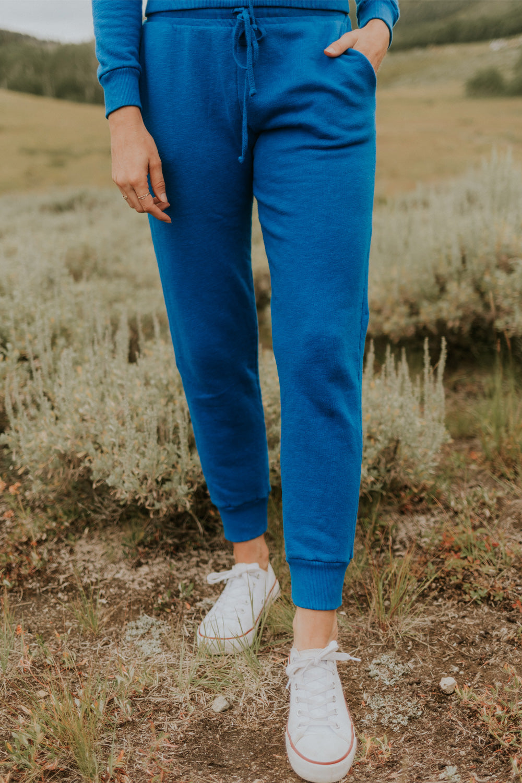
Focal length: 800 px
### Next: the white sneaker at (238, 607) or the elastic waistband at (259, 14), which is closer to the camera?
The elastic waistband.

### is the ribbed cuff of sleeve at (120, 89) over 0.04 m wide
(yes/no)
Yes.

### How long is the elastic waistband at (259, 14) in actual size (m)?
0.3 m.

